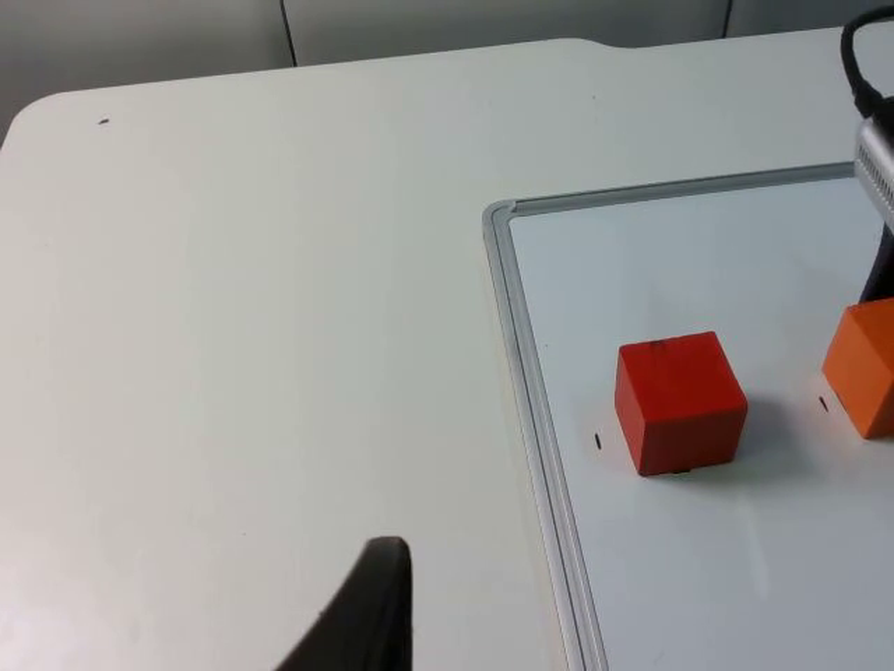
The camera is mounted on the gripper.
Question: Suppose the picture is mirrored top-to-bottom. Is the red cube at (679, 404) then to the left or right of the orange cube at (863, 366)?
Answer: left

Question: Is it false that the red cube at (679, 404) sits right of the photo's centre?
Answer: no

